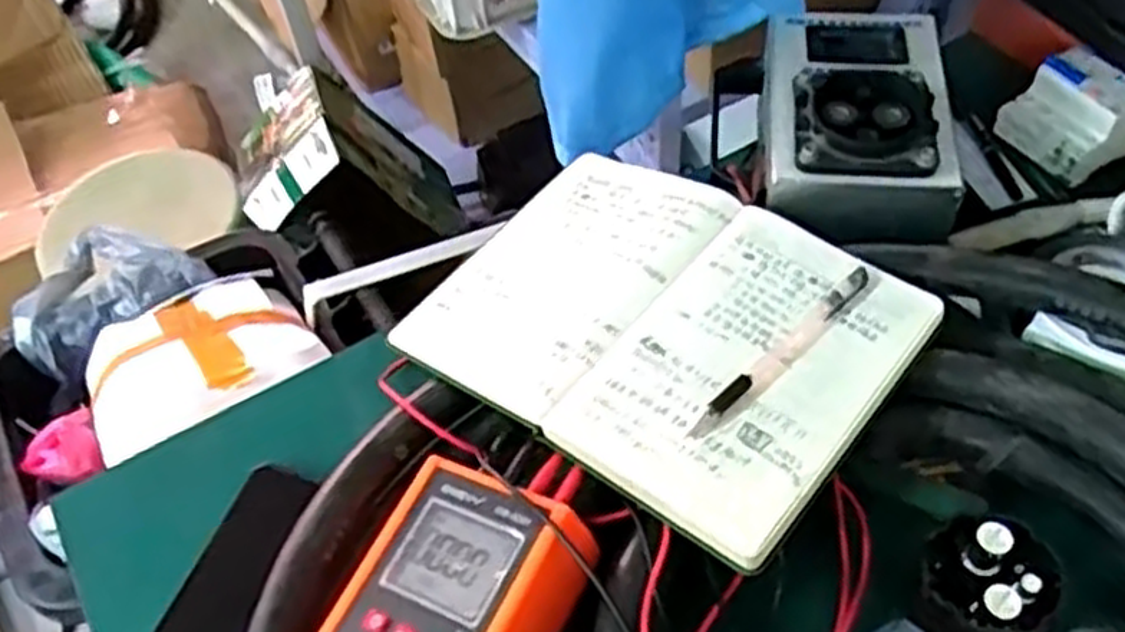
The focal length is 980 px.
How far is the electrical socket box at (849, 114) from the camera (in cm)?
68.0
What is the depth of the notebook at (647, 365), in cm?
61.1
